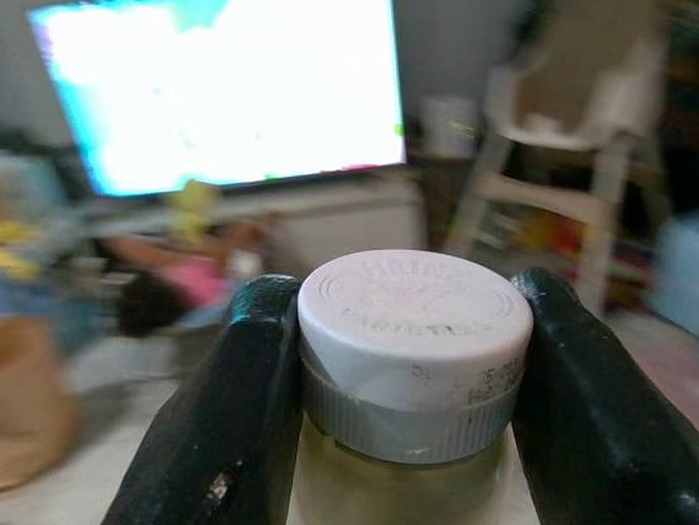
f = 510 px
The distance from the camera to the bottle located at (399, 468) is 72 mm.
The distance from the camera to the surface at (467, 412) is 69 mm.
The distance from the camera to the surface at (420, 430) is 69 mm.
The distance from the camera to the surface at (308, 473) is 83 mm.
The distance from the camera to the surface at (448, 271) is 94 mm.
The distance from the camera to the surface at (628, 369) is 63 mm.
